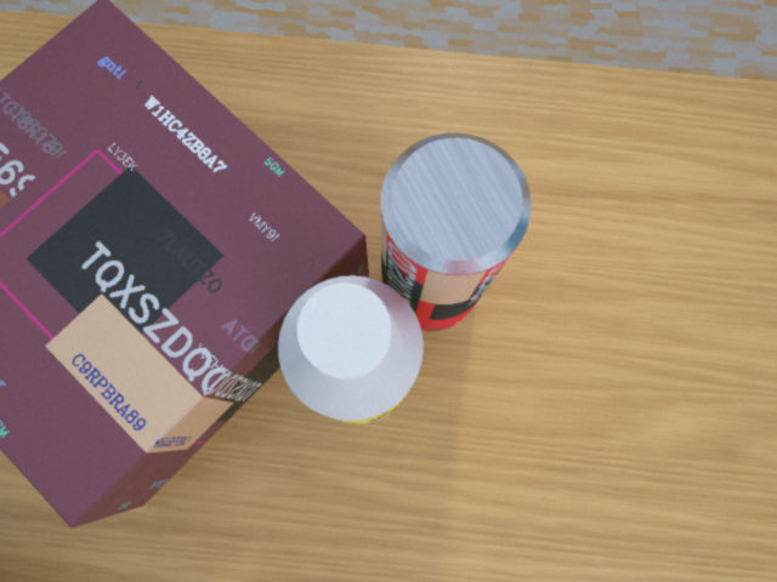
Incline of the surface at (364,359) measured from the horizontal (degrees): 1°
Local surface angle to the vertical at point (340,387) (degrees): 28°
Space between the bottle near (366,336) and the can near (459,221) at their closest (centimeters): 0.6 centimeters
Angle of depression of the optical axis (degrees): 77°
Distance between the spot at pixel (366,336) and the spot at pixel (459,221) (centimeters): 5.2 centimeters
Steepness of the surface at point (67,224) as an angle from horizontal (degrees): 0°
